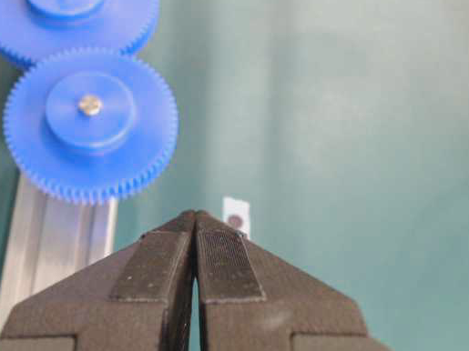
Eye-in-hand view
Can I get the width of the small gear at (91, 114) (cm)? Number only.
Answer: 10.3
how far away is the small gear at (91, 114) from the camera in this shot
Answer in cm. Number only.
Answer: 33.9
